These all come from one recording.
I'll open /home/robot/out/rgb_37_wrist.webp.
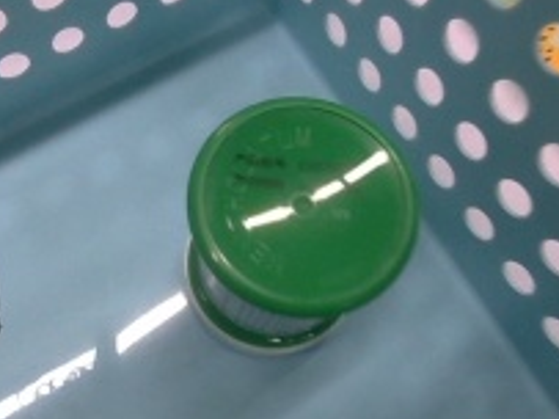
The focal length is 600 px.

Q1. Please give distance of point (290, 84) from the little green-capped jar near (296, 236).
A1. 82 mm.

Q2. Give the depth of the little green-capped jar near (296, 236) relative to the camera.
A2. 100 mm.

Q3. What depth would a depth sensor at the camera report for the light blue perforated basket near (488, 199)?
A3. 134 mm.

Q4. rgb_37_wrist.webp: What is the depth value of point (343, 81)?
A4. 165 mm.

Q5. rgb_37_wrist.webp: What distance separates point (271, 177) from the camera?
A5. 103 mm.

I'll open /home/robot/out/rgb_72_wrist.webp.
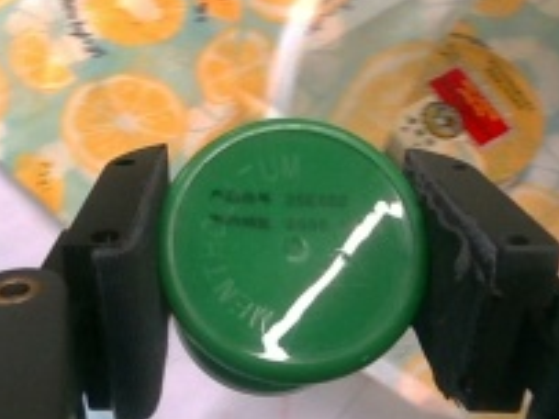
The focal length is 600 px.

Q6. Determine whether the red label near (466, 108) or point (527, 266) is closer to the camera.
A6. Point (527, 266).

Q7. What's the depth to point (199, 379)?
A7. 220 mm.

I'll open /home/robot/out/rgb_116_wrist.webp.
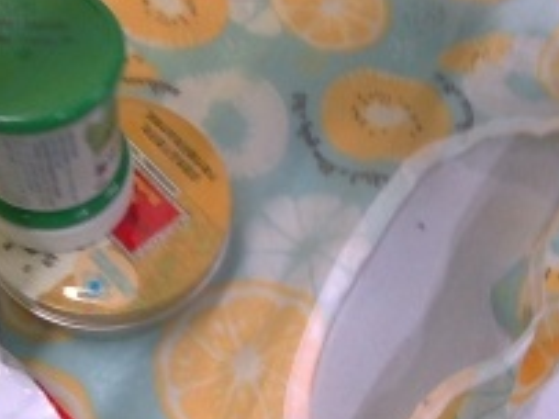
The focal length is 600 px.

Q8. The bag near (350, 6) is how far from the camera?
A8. 250 mm.

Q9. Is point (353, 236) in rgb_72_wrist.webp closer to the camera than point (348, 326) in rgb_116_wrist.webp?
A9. Yes.

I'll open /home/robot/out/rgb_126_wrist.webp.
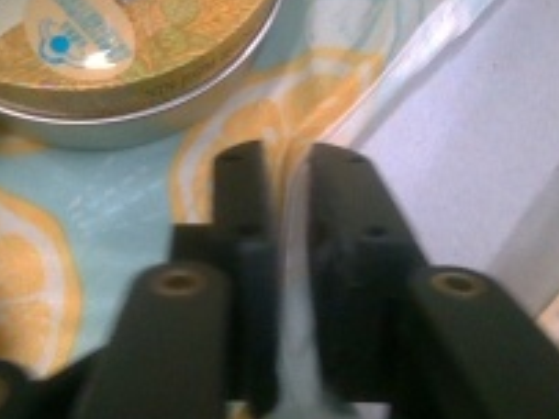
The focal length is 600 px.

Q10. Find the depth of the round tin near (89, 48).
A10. 90 mm.

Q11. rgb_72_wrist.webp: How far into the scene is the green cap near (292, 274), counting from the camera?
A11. 78 mm.

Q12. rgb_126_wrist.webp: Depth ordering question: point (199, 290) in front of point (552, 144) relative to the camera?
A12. Yes.

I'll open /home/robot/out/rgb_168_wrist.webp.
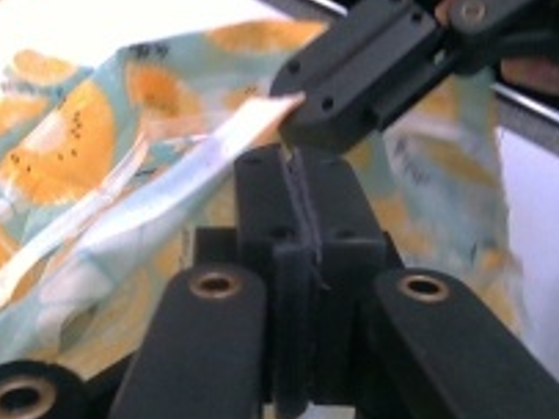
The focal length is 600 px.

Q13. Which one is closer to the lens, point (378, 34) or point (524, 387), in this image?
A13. Point (524, 387).

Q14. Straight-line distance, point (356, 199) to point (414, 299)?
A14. 26 mm.

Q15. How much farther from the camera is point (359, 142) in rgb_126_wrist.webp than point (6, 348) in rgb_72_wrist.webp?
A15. 57 mm.

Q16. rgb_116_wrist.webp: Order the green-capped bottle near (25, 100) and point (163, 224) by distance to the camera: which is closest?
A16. The green-capped bottle near (25, 100).

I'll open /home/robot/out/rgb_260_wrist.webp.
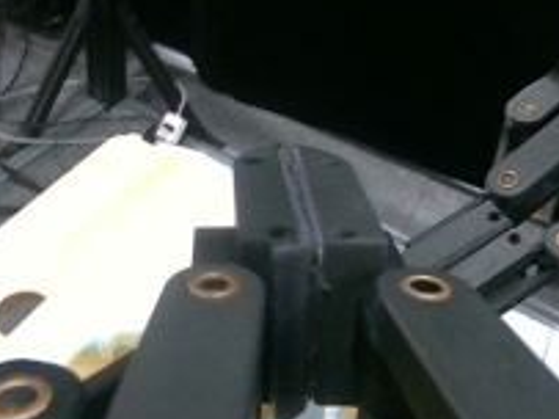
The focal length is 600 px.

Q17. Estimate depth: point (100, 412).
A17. 65 mm.

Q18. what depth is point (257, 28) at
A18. 1436 mm.

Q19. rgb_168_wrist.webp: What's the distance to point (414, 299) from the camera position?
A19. 80 mm.

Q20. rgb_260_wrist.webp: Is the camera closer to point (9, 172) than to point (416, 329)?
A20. No.

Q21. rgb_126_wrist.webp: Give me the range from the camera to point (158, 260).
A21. 104 mm.

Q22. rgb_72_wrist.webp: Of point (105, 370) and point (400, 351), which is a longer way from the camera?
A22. Point (400, 351).

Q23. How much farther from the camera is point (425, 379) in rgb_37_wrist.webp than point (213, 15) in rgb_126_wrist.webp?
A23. 54 mm.

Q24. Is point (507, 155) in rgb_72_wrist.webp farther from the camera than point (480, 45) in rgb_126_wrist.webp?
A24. Yes.

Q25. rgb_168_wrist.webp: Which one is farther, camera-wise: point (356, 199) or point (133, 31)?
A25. Point (133, 31).

